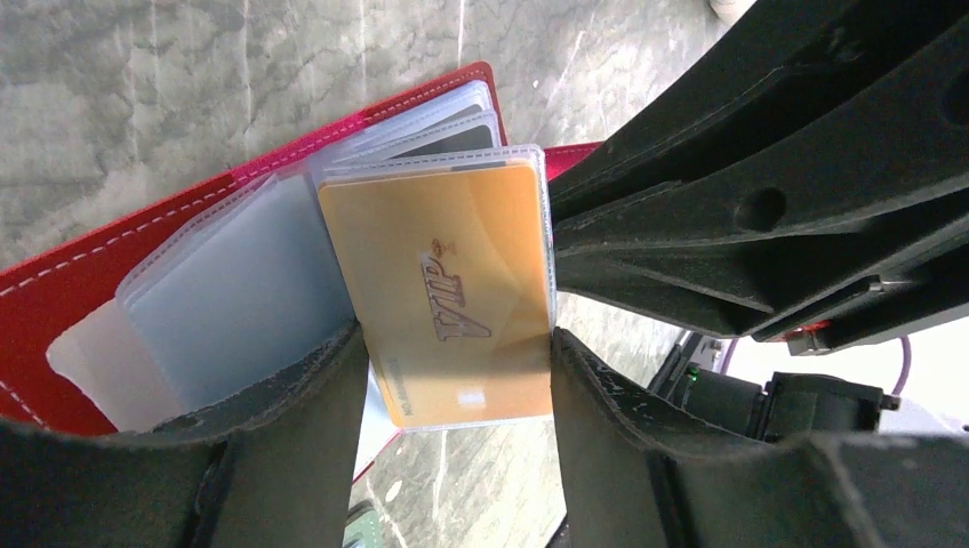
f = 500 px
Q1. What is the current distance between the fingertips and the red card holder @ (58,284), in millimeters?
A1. 95 mm

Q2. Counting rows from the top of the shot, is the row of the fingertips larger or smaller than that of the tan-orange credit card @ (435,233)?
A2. larger

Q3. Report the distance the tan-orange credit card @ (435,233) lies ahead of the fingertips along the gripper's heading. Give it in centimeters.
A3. 0.6 cm

